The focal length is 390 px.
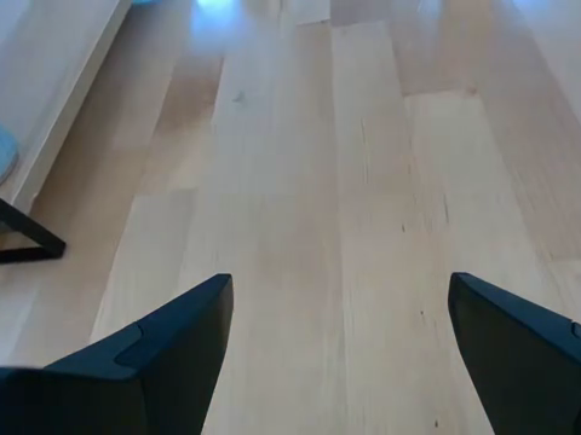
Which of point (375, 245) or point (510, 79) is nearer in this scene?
point (375, 245)

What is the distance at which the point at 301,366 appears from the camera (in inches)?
7.07

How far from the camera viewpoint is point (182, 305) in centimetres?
8.4

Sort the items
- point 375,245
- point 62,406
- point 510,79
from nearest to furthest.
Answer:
point 62,406 → point 375,245 → point 510,79

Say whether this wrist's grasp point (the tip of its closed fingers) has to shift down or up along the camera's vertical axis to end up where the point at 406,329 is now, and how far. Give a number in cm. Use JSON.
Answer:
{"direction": "down", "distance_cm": 3.1}

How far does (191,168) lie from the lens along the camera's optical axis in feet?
0.886

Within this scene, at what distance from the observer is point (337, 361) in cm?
17.7

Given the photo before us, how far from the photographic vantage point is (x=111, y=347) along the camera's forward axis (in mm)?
65

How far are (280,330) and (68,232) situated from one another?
16.6 centimetres

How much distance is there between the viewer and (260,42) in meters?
0.338

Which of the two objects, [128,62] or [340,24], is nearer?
[340,24]

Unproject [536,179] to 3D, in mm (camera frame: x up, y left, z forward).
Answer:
(20, -132, 206)

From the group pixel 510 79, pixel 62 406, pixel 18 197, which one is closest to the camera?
pixel 62 406

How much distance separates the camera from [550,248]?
0.184 m

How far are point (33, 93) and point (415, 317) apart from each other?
0.988ft

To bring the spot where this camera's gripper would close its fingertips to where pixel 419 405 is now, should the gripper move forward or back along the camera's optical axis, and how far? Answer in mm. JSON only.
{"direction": "forward", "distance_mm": 51}

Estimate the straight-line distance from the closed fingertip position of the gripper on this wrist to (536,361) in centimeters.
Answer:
5.2

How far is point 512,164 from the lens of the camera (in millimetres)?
214

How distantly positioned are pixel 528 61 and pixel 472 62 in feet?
0.113

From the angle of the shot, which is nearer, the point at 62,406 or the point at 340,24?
the point at 62,406

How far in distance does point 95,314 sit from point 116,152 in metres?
0.131

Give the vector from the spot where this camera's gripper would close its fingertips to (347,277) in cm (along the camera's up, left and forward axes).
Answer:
(-1.0, -1.7, 9.0)

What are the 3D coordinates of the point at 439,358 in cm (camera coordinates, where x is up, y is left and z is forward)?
(-6.2, -6.5, 16.8)

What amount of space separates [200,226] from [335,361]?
11.5 cm

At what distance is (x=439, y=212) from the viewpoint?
208 millimetres

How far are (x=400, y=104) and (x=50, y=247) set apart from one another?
241mm

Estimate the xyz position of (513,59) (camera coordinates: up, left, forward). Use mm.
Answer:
(106, -150, 259)
